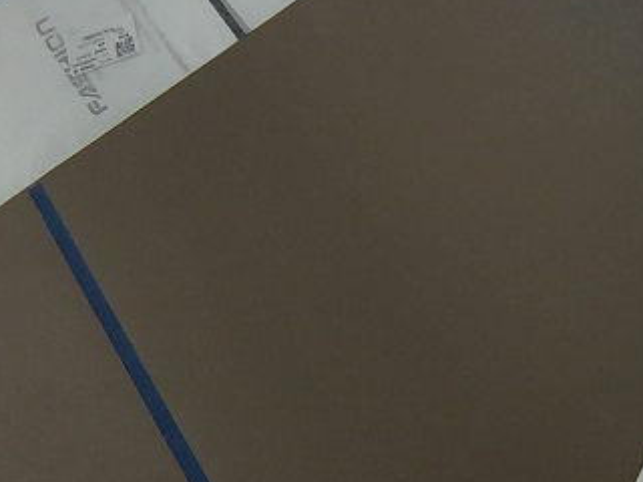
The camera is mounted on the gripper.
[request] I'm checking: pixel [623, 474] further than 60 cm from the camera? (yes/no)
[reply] No.
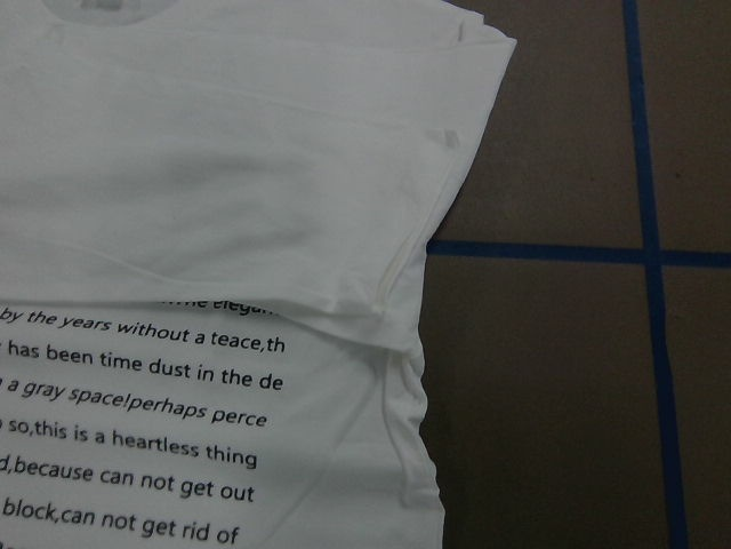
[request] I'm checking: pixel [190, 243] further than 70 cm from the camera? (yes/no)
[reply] No.
